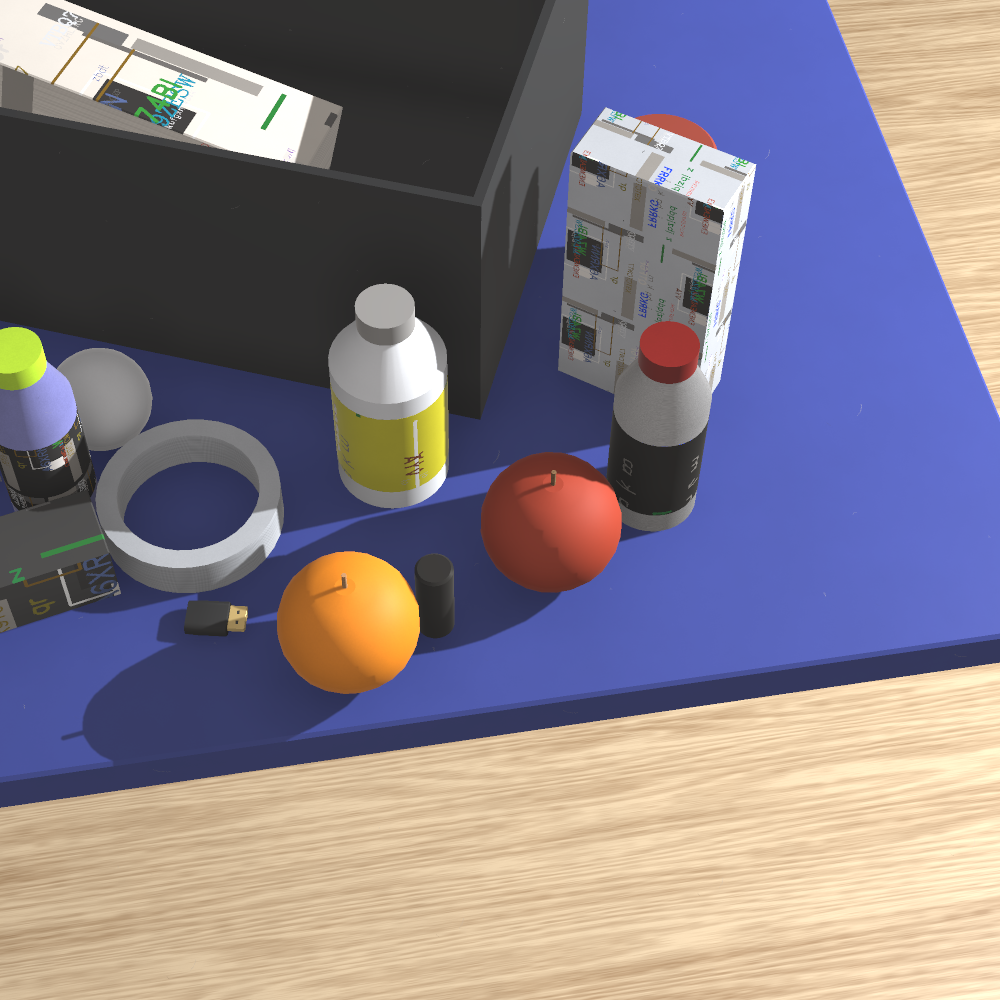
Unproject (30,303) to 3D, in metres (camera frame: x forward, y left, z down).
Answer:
(1.084, 0.271, -0.113)

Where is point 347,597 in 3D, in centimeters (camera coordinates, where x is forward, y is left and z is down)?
(91.6, 7.4, 4.8)

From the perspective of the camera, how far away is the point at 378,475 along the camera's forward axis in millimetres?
1005

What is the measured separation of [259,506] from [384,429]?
0.083 meters

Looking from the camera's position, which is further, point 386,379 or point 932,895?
point 932,895

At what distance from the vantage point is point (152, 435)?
1.026 meters

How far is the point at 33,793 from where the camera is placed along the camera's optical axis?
94.6 centimetres

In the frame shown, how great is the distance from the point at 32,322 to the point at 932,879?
1058mm

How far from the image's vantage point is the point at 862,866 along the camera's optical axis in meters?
1.773

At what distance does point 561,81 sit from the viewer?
1.100 metres

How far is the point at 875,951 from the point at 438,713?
909mm

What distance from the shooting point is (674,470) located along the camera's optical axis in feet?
3.211

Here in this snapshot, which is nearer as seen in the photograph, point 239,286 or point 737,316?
point 239,286

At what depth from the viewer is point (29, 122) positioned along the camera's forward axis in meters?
0.961

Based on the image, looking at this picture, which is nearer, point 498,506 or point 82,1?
point 498,506

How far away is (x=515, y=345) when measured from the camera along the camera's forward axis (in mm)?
1098

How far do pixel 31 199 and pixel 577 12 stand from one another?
337 mm
